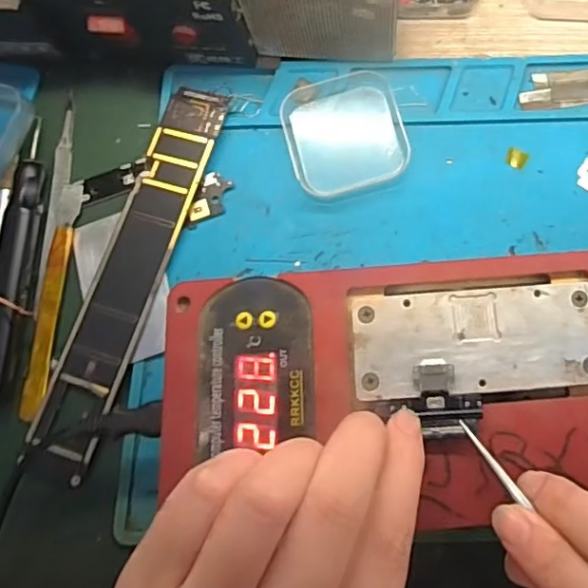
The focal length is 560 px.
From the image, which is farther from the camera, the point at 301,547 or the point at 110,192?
the point at 110,192

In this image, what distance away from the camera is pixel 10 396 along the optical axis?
318 millimetres

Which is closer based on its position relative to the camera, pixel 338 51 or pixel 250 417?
pixel 250 417

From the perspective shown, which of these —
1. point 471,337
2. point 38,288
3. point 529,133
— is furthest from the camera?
point 38,288

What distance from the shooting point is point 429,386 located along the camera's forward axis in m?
0.227

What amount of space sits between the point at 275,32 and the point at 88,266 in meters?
0.161

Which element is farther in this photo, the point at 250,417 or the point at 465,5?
the point at 465,5

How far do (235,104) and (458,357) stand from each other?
19.1 centimetres

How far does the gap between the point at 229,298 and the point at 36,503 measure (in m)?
0.150

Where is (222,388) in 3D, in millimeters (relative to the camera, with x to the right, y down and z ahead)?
(-26, 36, 248)

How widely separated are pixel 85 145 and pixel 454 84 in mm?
216

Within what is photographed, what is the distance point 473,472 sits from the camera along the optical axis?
0.225 meters

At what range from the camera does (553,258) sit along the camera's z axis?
0.230 metres

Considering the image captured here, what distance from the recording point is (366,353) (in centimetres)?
23.4

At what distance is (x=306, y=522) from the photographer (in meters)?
0.175

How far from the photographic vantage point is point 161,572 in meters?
0.184

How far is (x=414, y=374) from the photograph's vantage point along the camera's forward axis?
0.746 ft

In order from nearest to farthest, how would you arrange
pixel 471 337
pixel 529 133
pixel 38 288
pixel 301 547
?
1. pixel 301 547
2. pixel 471 337
3. pixel 529 133
4. pixel 38 288

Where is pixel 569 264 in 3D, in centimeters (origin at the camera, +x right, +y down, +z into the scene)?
(11.9, -1.2, 22.8)

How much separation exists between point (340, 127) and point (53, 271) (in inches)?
6.68

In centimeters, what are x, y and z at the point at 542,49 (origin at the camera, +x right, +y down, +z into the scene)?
(14.7, -14.4, 29.5)

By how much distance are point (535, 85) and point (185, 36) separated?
0.640 ft

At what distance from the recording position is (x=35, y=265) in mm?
327
